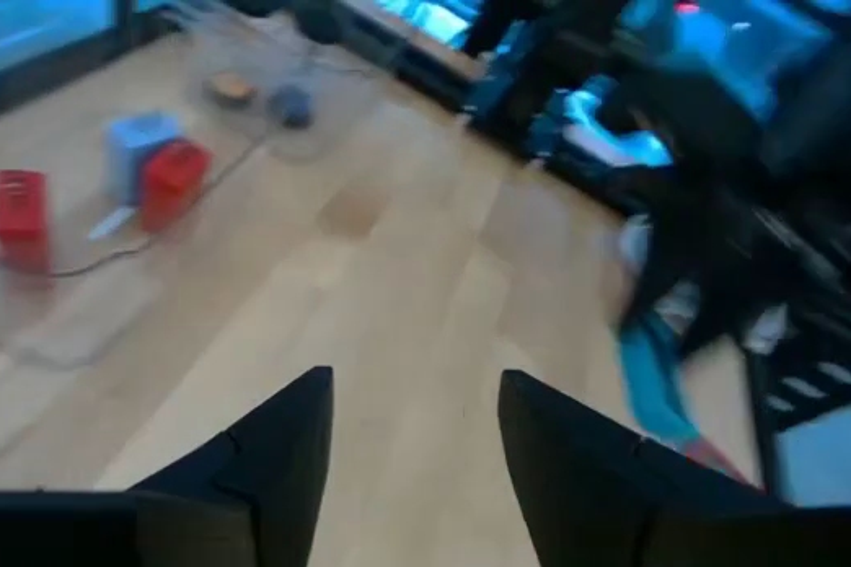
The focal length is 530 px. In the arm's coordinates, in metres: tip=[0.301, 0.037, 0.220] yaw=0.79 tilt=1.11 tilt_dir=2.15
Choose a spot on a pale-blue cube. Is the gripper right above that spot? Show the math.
Pale-blue cube: at (139, 139)
Where the gripper would land: below the image
Offset right in the image ≈ -0.113 m
Offset up in the image ≈ 0.262 m
Image right, in the arm's axes = (cos(yaw), sin(yaw)) = (cos(0.79), sin(0.79)) = (0.704, 0.710)
Image up, in the arm's axes = (-sin(yaw), cos(yaw)) = (-0.710, 0.704)
Move = offset right × image right + offset up × image up = -0.113 × (0.704, 0.710) + 0.262 × (-0.710, 0.704) = (-0.266, 0.104) m
New position = tip + move = (0.301, 0.037) + (-0.266, 0.104) = (0.035, 0.141) m
Length of the move = √((-0.266)² + 0.104²) = 0.286 m
Lined up (within 0.02 m)? 0.286 ≥ 0.02, so no
